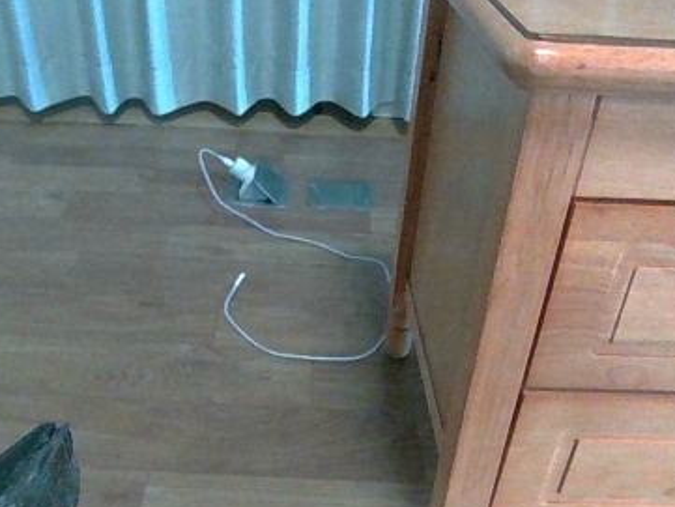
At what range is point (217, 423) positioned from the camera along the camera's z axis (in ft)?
2.866

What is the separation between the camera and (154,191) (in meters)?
1.395

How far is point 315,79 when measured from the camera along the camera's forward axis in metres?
1.720

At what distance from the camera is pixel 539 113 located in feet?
1.375

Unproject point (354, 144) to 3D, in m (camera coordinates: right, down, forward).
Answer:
(0.035, -0.236, 1.665)

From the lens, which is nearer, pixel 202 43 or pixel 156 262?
pixel 156 262

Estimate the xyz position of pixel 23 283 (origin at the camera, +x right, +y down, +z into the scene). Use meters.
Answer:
(-0.474, 0.045, 1.100)

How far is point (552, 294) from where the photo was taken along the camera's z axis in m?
0.486

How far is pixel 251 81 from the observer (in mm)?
1702

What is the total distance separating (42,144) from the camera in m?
1.547

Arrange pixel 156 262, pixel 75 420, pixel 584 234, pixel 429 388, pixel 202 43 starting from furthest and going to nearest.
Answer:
pixel 202 43 → pixel 156 262 → pixel 75 420 → pixel 429 388 → pixel 584 234

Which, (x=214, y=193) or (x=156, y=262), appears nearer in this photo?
(x=156, y=262)

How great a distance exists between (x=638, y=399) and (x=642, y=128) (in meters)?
0.208

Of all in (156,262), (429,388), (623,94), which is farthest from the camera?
(156,262)

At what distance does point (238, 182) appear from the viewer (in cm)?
144.5

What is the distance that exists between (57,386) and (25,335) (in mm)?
122

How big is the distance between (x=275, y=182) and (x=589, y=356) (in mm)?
1008

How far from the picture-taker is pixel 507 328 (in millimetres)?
497

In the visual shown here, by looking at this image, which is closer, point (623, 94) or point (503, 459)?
point (623, 94)

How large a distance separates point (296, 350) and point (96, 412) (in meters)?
0.274

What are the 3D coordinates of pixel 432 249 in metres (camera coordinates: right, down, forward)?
(0.095, -0.003, 0.758)

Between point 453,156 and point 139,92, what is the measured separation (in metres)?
1.220

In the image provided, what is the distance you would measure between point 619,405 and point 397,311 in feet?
1.512
